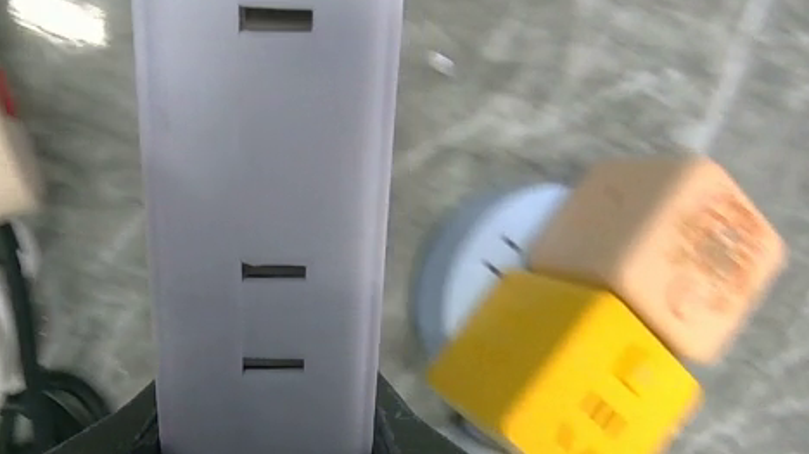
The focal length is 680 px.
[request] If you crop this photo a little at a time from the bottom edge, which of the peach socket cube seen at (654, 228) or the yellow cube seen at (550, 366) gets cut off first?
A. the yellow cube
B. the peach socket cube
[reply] A
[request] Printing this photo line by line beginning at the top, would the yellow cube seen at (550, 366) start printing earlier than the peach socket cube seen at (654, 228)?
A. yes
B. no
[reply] B
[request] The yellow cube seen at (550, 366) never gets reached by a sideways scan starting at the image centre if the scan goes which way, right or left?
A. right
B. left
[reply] B
